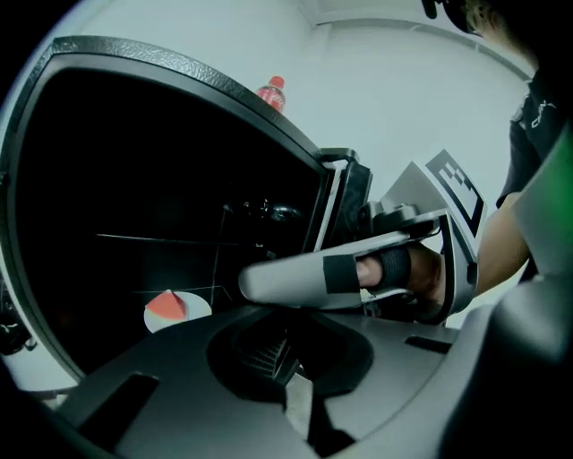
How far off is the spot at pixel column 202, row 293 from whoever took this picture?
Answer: about 38.7 cm
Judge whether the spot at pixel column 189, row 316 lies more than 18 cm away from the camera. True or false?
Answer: true
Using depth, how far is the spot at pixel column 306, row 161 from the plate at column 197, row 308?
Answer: about 39.0 cm
